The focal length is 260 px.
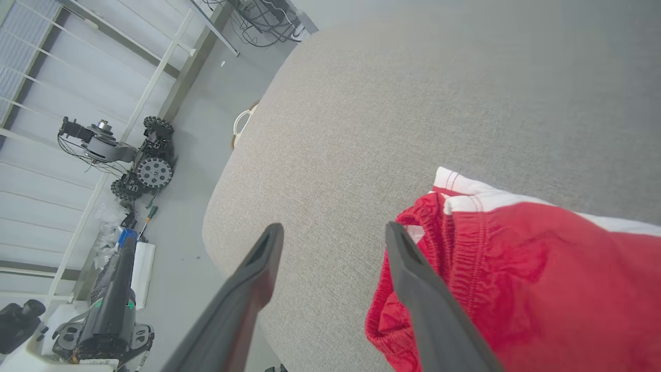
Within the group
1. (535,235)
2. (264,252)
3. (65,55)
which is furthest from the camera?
(65,55)

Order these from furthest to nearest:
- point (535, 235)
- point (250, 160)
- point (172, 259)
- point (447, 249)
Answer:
point (172, 259) → point (250, 160) → point (447, 249) → point (535, 235)

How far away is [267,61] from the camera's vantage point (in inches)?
57.71

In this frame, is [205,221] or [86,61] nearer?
[205,221]

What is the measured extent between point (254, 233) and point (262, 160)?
12.9 cm

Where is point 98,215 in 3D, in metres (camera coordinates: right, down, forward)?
(-1.794, 0.070, 1.912)

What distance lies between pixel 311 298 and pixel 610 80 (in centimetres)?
32.5

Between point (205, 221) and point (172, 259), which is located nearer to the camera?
point (205, 221)

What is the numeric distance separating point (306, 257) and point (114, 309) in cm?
19.3

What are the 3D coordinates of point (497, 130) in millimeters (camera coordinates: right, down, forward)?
(143, -65, 216)

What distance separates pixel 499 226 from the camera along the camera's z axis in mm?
137

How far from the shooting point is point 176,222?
1.43m

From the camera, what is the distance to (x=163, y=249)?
4.663 ft

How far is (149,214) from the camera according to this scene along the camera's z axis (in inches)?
65.48

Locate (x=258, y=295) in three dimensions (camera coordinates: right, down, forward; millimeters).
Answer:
(-23, 28, 81)

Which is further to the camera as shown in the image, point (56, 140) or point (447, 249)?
point (56, 140)

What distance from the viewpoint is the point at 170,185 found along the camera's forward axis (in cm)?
166.7

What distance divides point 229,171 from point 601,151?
0.53 m

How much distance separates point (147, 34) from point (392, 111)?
2437 mm

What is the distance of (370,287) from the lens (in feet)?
0.79

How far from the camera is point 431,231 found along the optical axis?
164 mm

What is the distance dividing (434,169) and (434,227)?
0.298 ft

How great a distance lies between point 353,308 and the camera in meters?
0.25
